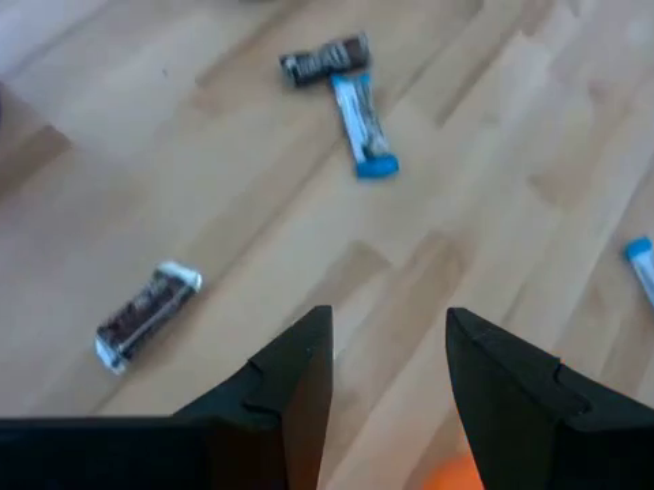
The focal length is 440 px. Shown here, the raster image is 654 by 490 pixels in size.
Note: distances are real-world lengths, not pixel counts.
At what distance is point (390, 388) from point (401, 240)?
111mm

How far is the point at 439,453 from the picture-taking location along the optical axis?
0.979 ft

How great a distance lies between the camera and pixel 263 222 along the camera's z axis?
1.069 ft

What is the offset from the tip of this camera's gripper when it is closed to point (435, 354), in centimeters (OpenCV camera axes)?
(6.3, 6.0, 21.0)

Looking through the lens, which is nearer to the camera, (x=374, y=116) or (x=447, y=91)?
(x=374, y=116)

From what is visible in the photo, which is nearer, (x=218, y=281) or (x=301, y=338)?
(x=301, y=338)

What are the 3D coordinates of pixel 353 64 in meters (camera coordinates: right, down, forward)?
(0.023, -0.150, 0.367)

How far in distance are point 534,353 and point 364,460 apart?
24.6 centimetres

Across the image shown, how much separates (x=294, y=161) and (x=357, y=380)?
170mm

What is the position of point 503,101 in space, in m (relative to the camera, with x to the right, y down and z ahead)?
(0.162, -0.132, 0.397)

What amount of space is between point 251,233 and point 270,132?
84 millimetres

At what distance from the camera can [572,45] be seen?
433mm

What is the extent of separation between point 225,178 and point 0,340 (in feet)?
0.567

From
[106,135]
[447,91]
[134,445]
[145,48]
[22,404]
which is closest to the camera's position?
[134,445]

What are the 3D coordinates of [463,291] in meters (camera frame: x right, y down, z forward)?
(0.106, 0.036, 0.336)

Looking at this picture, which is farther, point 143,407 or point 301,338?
point 143,407

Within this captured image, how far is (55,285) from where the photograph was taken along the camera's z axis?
29.2cm

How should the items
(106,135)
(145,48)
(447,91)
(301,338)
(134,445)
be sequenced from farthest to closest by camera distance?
(447,91) > (145,48) > (106,135) > (301,338) > (134,445)

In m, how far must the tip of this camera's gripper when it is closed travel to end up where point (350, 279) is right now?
0.216

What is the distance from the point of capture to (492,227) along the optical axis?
0.357 m

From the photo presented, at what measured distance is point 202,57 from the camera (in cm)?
35.7

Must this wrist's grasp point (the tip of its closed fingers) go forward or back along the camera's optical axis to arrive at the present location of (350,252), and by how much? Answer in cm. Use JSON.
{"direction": "forward", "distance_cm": 22.2}

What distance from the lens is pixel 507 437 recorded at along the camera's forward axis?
0.073 metres

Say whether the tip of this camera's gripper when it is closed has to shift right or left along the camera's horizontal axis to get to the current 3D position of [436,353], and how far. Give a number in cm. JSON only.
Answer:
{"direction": "right", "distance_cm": 6.5}

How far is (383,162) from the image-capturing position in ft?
1.131

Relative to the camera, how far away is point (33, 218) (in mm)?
301
